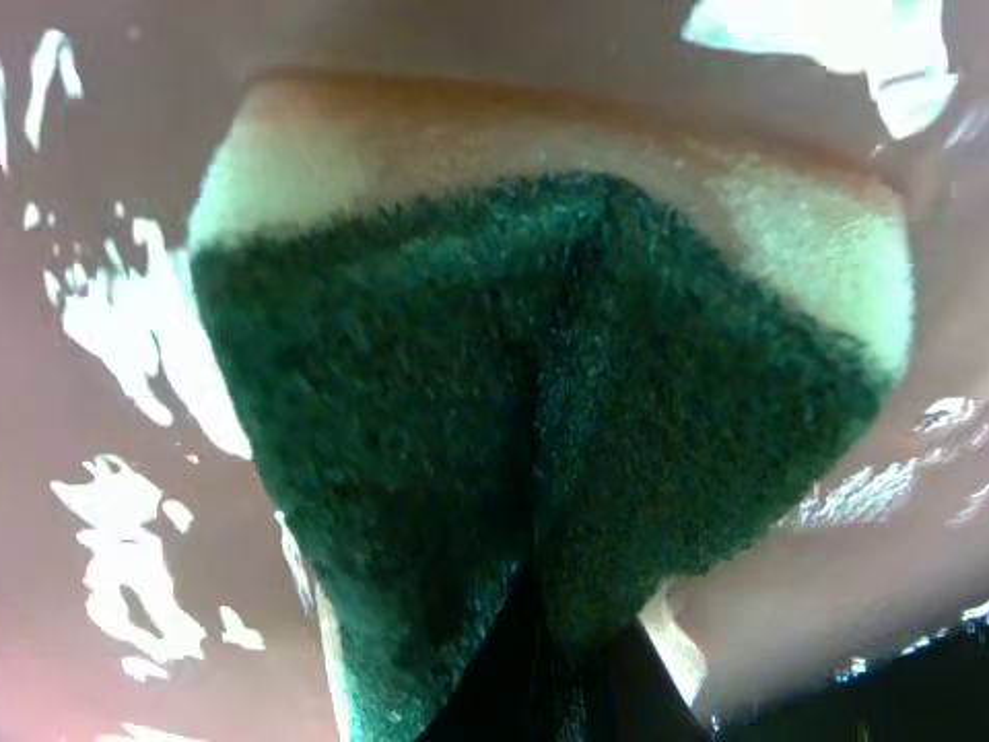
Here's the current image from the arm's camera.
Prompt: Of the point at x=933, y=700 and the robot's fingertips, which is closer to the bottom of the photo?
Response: The point at x=933, y=700 is nearer the bottom of the photo than the robot's fingertips.

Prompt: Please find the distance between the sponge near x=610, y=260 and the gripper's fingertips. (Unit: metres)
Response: The sponge near x=610, y=260 is located 0.052m from the end effector's fingertips.

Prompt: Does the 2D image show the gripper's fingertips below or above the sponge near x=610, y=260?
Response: The gripper's fingertips appear below the sponge near x=610, y=260 in the 2D image.

